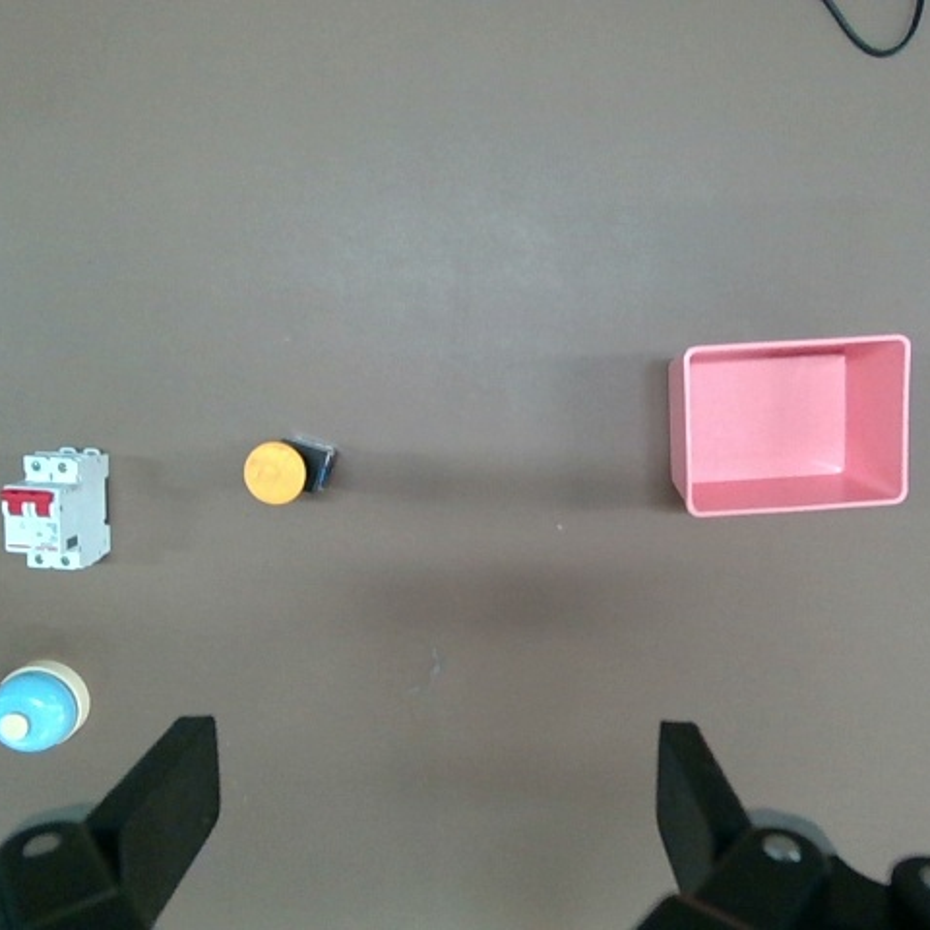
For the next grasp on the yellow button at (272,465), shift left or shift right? left
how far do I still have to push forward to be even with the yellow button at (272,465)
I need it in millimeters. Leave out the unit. 302
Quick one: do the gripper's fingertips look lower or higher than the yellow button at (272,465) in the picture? lower
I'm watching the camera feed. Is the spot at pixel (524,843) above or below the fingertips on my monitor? below
